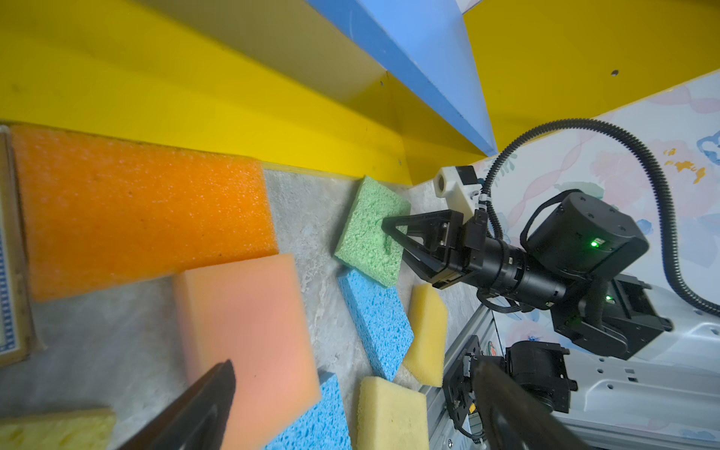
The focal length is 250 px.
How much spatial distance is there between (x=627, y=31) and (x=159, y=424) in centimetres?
47.3

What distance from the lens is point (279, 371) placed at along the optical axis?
0.159 metres

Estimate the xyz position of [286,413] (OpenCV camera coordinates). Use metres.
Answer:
(-0.042, 0.106, 0.157)

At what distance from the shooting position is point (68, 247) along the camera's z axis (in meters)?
0.108

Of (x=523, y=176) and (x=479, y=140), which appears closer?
(x=479, y=140)

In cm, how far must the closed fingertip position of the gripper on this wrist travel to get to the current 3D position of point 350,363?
17.1

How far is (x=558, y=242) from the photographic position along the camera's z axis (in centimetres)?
23.7

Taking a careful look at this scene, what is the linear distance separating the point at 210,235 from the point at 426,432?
1.005 feet

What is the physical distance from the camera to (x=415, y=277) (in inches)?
15.66

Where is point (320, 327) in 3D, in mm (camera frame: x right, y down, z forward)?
(-31, 82, 229)

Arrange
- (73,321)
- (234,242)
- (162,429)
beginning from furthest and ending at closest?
(234,242), (73,321), (162,429)

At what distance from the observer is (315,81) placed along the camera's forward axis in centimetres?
28.0

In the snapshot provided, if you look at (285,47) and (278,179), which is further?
(285,47)

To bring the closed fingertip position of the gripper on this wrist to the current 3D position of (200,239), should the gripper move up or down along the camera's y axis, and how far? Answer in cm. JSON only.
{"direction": "up", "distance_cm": 4.6}

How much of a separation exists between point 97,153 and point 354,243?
189 millimetres

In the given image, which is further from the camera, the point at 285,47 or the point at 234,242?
the point at 285,47

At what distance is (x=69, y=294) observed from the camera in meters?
0.106

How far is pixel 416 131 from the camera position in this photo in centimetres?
41.8

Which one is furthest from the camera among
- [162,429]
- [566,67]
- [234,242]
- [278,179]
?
[566,67]

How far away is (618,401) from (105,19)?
1.970ft

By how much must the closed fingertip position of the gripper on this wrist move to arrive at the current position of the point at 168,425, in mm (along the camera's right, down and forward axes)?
(-46, -5, -30)

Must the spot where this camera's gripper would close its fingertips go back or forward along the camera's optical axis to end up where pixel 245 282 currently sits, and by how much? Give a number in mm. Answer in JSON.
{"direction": "forward", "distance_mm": 61}

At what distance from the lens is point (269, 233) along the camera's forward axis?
0.186 metres

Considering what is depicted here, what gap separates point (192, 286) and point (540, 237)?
30.0cm

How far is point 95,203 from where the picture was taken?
0.385 ft

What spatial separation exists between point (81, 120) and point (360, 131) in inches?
10.33

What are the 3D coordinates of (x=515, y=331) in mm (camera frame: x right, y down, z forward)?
(437, 255, 681)
